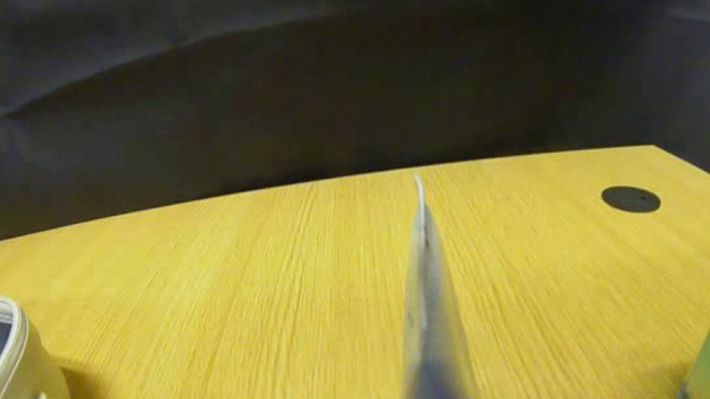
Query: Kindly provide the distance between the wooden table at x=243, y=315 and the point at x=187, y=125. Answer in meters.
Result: around 0.246 m
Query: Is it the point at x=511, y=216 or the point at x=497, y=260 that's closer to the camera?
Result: the point at x=497, y=260
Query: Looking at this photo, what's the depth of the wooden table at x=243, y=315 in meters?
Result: around 0.242 m
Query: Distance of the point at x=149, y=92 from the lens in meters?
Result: around 0.376 m
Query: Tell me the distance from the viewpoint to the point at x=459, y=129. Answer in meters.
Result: around 0.408 m
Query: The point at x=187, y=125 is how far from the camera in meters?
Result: around 0.396 m
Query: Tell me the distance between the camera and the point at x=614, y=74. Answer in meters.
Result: around 0.366 m
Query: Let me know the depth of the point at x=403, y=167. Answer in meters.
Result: around 0.430 m
